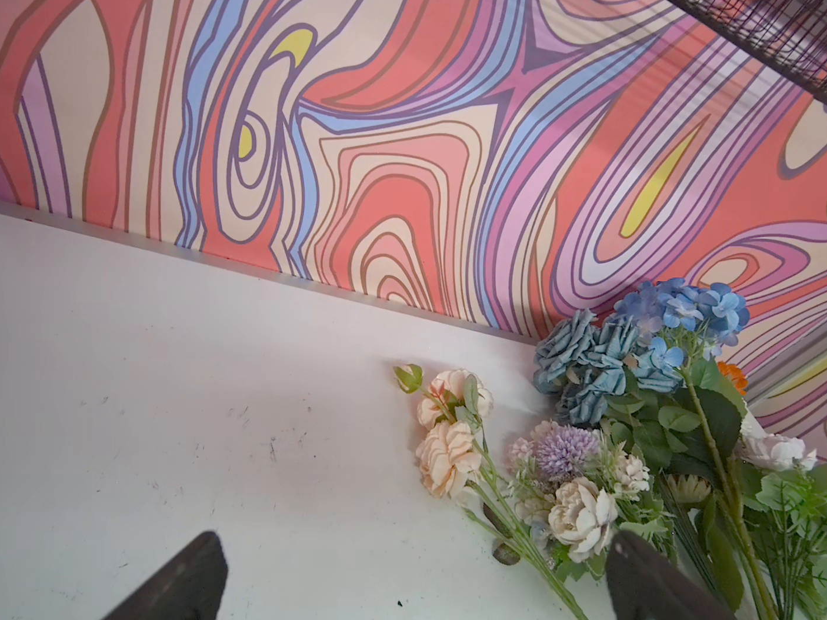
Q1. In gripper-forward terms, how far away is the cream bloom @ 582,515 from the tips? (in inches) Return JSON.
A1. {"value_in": 6.4}

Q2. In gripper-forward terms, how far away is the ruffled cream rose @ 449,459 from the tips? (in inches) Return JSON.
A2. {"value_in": 8.4}

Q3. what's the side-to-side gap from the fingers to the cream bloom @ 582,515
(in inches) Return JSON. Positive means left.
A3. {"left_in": -5.4}

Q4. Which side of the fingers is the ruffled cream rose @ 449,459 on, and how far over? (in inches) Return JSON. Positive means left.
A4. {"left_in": -1.3}

